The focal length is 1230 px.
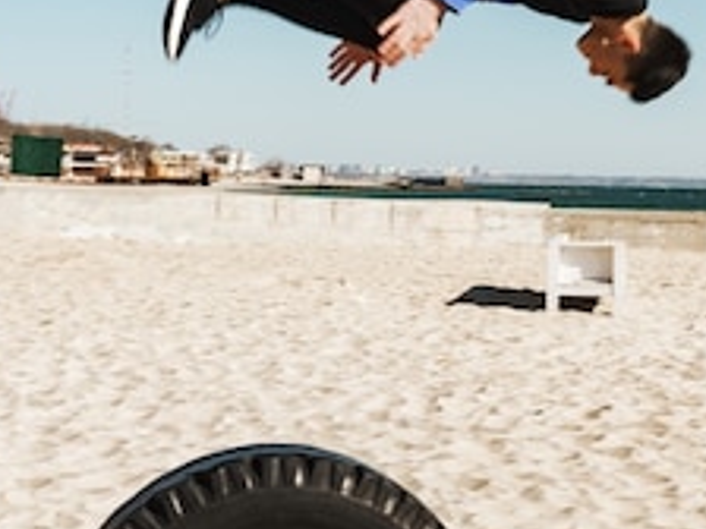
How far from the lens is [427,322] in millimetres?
13403

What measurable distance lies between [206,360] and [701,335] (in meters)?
5.39

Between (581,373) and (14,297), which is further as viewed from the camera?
(14,297)

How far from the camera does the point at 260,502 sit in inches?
170

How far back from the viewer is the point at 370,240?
77.0 ft

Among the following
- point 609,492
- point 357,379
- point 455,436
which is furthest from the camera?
point 357,379

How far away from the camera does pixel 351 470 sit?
440 centimetres

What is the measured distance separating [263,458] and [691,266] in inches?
677

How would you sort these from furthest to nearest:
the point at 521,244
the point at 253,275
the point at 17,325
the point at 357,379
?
the point at 521,244 → the point at 253,275 → the point at 17,325 → the point at 357,379

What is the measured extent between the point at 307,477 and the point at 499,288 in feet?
39.9

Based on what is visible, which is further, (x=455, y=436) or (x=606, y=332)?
(x=606, y=332)

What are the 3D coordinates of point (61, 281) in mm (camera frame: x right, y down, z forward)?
(-3576, 192, 16176)

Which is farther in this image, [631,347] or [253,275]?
[253,275]

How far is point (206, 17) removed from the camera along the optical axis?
284 centimetres

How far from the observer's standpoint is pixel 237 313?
14.0 m

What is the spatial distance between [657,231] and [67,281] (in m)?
12.1

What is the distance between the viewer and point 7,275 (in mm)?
16696

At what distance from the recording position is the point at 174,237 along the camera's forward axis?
22713 millimetres

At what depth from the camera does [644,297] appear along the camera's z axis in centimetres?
1627

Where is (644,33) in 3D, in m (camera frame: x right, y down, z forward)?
(0.74, -0.59, 3.03)

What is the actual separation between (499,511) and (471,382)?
3551 mm

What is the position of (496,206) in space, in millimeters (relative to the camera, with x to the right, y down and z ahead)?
(2782, -1124, 23611)

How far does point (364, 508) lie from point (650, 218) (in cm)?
2061
